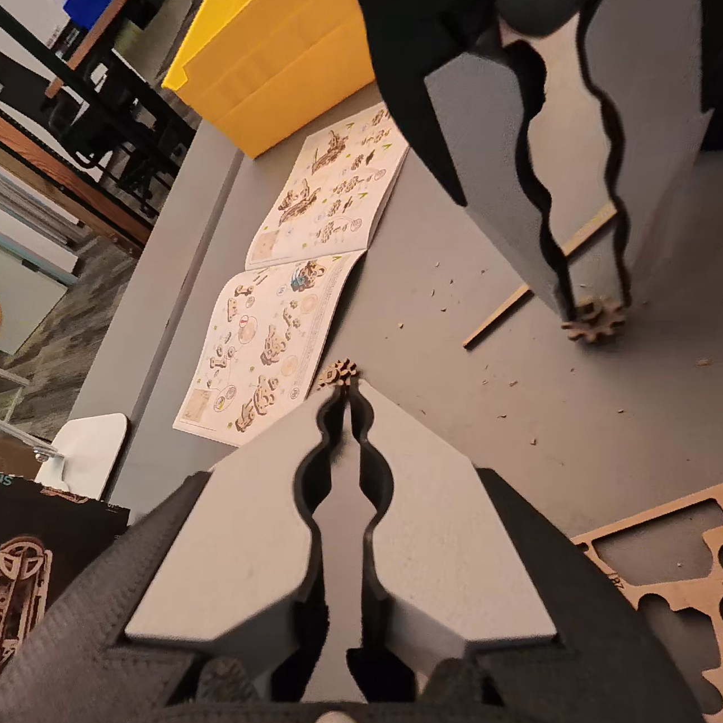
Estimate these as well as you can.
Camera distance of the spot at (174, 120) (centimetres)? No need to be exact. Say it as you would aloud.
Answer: Two hundred thirty-three centimetres.
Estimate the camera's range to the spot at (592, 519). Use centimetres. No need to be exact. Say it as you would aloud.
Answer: Sixteen centimetres.
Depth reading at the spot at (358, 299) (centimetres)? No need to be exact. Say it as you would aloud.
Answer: Thirty centimetres.
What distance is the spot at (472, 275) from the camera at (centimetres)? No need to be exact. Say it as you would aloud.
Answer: Twenty-five centimetres.
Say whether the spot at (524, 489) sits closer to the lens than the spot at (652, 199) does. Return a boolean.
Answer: False
